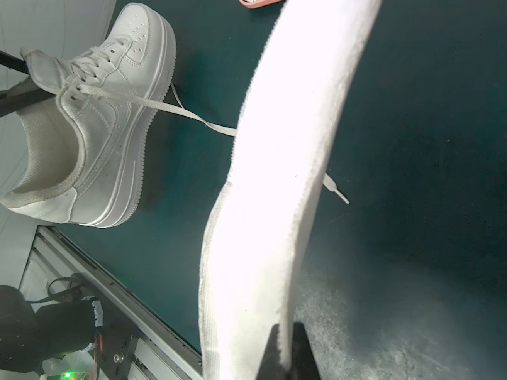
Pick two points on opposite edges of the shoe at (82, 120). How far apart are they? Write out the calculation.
Physical span ≈ 19.8 cm
Opposite edges: (55, 222), (104, 41)
Span in pixels = sqrt((104 - 55)^2 + (222 - 41)^2) = 188 px
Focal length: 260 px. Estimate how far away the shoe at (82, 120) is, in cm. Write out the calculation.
Distance from the camera = focal length * physical span / span in pixels = 260 * 19.8 / 188 = 27.4 cm
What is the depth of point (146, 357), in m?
0.32
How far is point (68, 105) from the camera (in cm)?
24.6
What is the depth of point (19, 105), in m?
0.25
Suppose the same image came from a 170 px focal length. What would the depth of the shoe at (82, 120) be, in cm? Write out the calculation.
Distance from the camera = focal length * physical span / span in pixels = 170 * 19.8 / 188 = 17.9 cm
